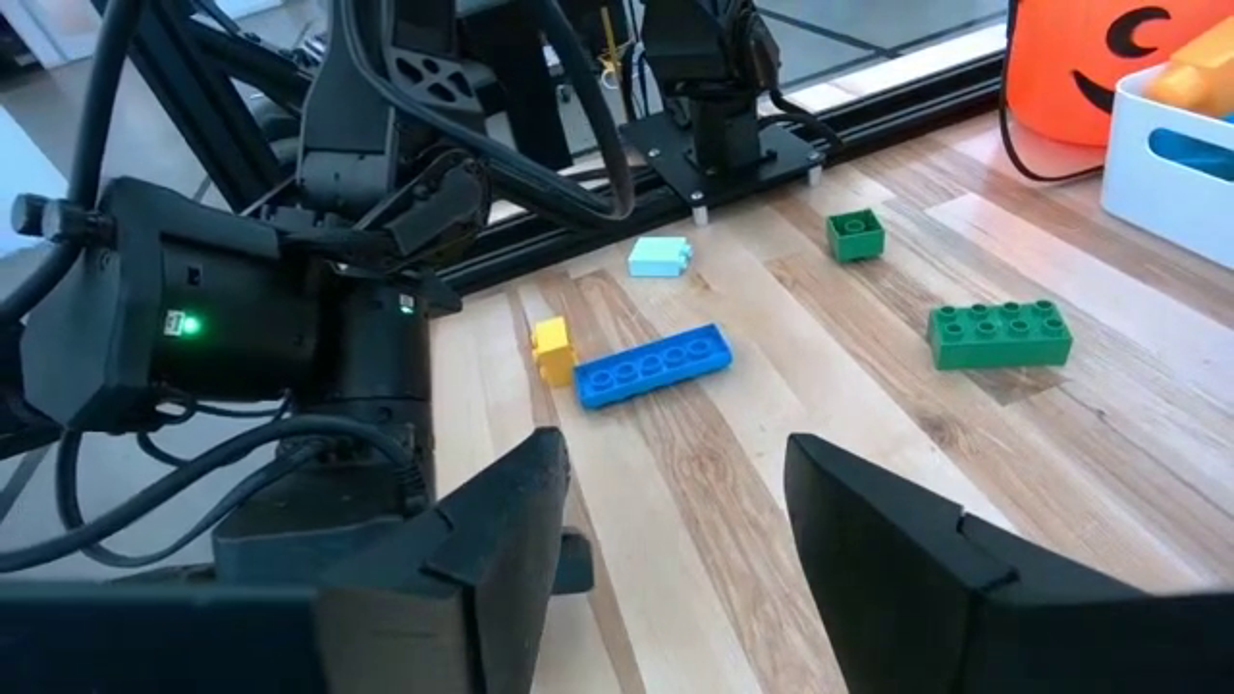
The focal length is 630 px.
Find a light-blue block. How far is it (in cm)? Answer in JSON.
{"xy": [658, 259], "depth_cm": 47.6}
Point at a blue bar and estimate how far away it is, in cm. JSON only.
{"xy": [652, 363], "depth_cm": 39.7}
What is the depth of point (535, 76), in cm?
84.3
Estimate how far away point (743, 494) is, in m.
0.320
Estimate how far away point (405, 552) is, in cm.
6.4
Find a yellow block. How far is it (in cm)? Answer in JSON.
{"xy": [554, 347], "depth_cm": 39.4}
